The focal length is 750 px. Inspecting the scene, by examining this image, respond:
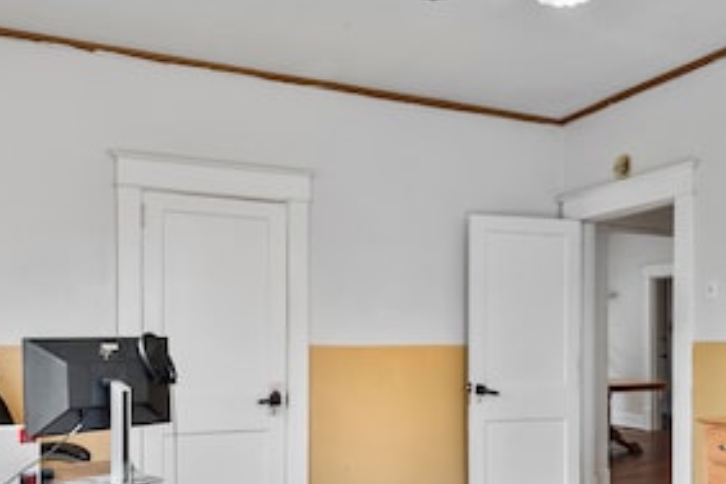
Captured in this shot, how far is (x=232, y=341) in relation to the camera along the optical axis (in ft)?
13.9

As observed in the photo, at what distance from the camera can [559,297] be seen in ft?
16.6

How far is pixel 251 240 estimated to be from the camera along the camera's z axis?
436 cm

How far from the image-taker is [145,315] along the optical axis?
402cm

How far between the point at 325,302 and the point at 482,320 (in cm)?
106

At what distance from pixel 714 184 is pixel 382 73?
6.42 ft

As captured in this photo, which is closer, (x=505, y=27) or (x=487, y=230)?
(x=505, y=27)

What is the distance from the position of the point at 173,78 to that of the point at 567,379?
10.2ft

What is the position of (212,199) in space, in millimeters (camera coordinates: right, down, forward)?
(-856, -221, 4294)

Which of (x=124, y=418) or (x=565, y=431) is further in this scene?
(x=565, y=431)

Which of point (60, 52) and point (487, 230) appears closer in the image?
point (60, 52)

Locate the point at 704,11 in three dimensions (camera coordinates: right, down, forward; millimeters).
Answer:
(1599, -1056, 3693)

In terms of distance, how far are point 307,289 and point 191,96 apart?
4.16 ft

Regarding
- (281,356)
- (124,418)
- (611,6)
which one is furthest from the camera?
(281,356)

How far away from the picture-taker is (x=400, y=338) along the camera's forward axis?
4726 millimetres

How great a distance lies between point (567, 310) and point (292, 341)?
75.9 inches

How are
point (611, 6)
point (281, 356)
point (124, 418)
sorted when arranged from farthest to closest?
point (281, 356) > point (611, 6) > point (124, 418)

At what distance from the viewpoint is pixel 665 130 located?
178 inches

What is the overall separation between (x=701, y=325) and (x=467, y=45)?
6.60ft

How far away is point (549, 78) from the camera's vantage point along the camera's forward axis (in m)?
4.59

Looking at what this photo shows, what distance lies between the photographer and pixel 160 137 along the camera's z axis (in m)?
4.23

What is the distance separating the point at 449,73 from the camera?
4523 millimetres

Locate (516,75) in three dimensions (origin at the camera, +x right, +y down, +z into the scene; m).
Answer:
(0.90, -0.95, 4.55)
